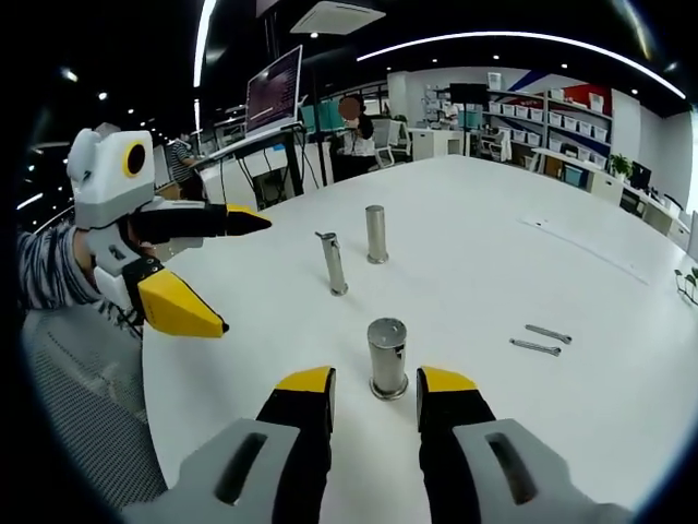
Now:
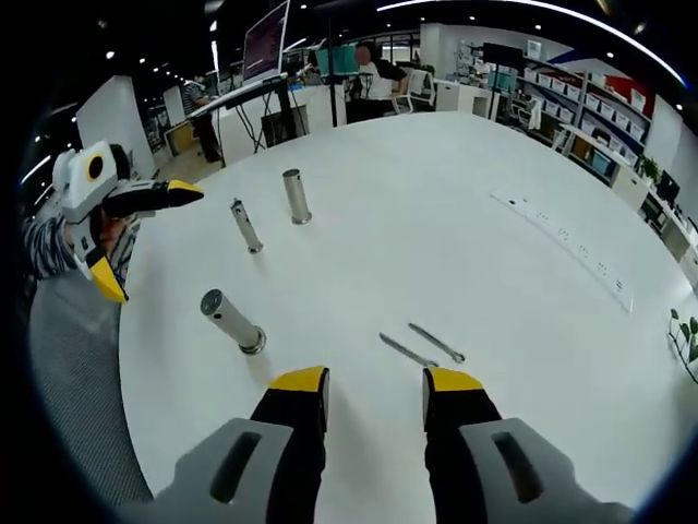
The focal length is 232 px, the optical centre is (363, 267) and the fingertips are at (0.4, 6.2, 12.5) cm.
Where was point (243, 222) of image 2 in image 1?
[334, 259]
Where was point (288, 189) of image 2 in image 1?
[370, 226]
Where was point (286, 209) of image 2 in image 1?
[360, 248]
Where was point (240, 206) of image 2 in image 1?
[334, 239]
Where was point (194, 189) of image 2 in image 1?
[261, 216]
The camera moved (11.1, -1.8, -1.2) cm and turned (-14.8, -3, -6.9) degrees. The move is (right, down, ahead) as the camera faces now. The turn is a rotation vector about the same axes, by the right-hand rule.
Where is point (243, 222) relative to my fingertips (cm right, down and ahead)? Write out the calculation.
Match in image 1: (334, 259)
Lens distortion: too large to triangulate
Depth by eye ≈ 20.5 cm
Right of the camera ≈ -11.9 cm
Down from the camera ≈ -4.5 cm
Offset = (right, down, depth) - fingertips = (-11.9, -4.5, 20.5) - (0.4, 6.2, 12.5) = (-12.3, -10.7, 8.0) cm
Between the fingers? no
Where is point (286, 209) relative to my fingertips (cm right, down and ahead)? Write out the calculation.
Match in image 1: (360, 248)
Lens distortion: small
With the camera's turn undone = (360, 248) rotated by (14.8, 3, 6.9) degrees = (379, 186)
Shift in x = 379 - 286 = 93 px
Pixels from centre = 379 - 363 = 16 px
Depth = (focal length · move right - pixels from centre · move ahead) / shift = (232 · 11.1 - 16 · (-1.2)) / 93 = (2575.2 - (-19.2)) / 93 = 2594.4 / 93 = 27.9 cm
Right of the camera ≈ -9.9 cm
Down from the camera ≈ -7.5 cm
Offset = (right, down, depth) - fingertips = (-9.9, -7.5, 27.9) - (0.4, 6.2, 12.5) = (-10.3, -13.7, 15.4) cm
Between the fingers? no
